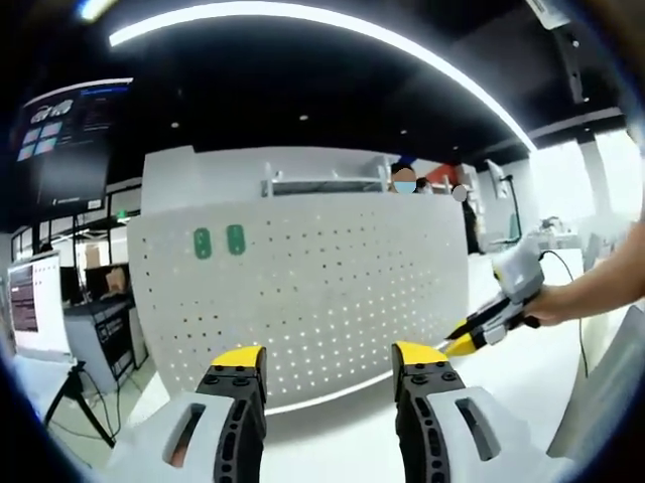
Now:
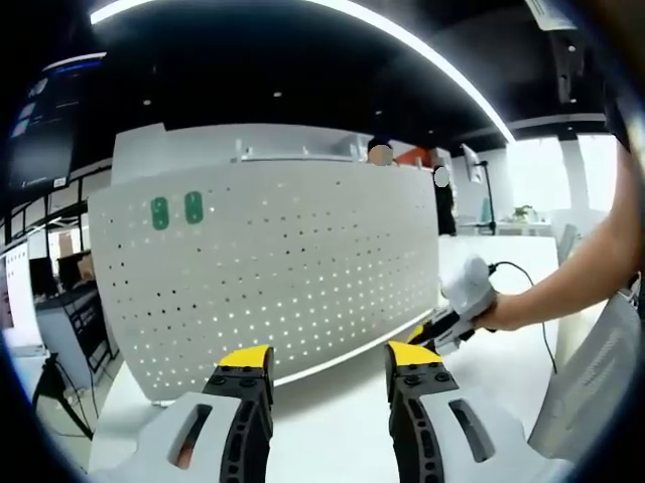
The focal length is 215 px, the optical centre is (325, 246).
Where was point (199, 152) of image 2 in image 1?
[228, 175]
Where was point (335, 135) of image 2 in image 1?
[362, 156]
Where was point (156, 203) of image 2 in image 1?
[199, 234]
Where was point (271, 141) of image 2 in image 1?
[300, 164]
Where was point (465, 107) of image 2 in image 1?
[485, 119]
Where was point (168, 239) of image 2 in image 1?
[210, 268]
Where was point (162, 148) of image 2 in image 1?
[192, 169]
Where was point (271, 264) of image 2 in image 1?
[307, 292]
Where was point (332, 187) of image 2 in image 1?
[362, 219]
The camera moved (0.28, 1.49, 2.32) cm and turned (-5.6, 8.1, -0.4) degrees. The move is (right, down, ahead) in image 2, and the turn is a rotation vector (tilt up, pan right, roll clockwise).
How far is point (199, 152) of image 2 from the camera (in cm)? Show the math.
Same point in image 1: (228, 175)
Lens distortion: too large to triangulate
Depth ≈ 224.0 cm
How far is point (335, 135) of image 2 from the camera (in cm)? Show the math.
Same point in image 1: (362, 156)
Lens distortion: too large to triangulate
Depth ≈ 318.5 cm
